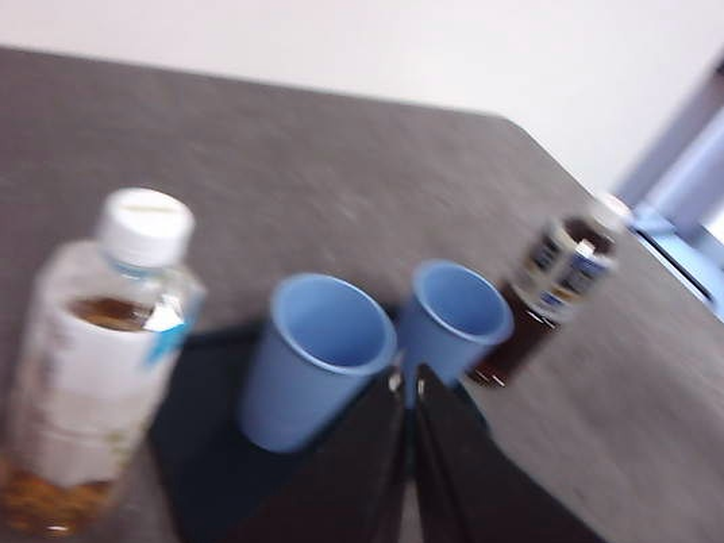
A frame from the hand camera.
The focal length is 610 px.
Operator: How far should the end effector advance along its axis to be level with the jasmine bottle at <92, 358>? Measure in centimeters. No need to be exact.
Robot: 12 centimeters
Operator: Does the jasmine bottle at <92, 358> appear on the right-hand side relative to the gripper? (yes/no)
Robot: No
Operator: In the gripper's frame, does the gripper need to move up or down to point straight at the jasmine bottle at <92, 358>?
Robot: Down
